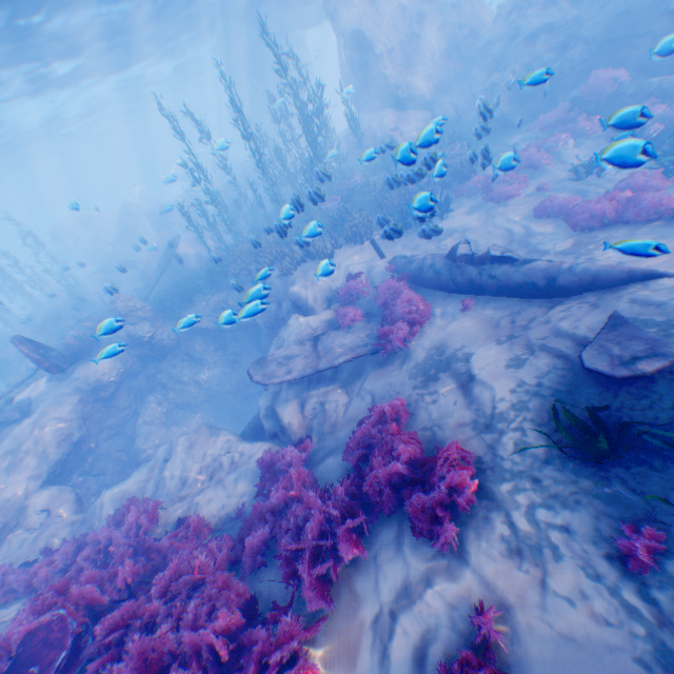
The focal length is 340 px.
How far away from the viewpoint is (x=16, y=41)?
1591 cm

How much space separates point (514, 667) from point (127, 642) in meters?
4.64

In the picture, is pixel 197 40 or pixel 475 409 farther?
pixel 197 40

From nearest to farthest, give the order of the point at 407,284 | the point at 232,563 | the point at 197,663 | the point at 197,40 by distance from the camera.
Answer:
the point at 197,663
the point at 232,563
the point at 407,284
the point at 197,40

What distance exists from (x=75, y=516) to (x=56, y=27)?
876 inches

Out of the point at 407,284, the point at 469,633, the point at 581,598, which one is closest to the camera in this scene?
the point at 581,598

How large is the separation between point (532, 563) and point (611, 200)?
1007 cm

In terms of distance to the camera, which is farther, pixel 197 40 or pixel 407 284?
pixel 197 40

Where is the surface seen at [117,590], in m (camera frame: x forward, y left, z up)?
(5.65, 3.68, -4.25)

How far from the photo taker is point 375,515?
5.02 m

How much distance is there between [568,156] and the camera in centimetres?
1323

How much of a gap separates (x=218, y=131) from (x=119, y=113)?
12.3 meters

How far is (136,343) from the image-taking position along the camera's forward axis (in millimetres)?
15195

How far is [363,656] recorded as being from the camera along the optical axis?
3715mm

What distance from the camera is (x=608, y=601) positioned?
3074mm

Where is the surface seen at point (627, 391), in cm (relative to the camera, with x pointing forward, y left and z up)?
(431, -371, -69)

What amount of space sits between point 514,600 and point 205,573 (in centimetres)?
457

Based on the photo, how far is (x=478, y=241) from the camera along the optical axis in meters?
11.7

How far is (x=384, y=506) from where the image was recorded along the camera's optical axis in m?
4.88

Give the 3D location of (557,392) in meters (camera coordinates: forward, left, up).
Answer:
(4.86, -3.18, -0.80)

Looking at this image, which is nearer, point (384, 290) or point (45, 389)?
point (384, 290)

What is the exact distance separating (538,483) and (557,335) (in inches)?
114

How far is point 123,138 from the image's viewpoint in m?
71.8
